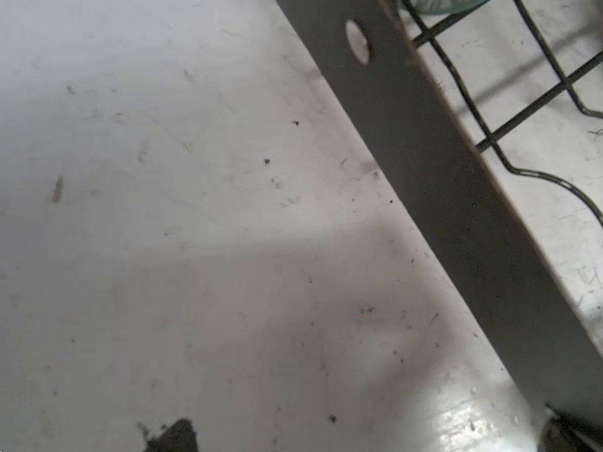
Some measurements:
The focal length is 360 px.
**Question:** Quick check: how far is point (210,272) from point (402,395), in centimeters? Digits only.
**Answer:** 7.8

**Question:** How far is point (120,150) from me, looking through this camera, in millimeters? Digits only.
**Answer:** 135

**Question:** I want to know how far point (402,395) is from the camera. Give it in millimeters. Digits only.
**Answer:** 123

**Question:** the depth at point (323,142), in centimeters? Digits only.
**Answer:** 13.1

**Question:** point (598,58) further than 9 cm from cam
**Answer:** yes

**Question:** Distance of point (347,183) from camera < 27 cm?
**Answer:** yes

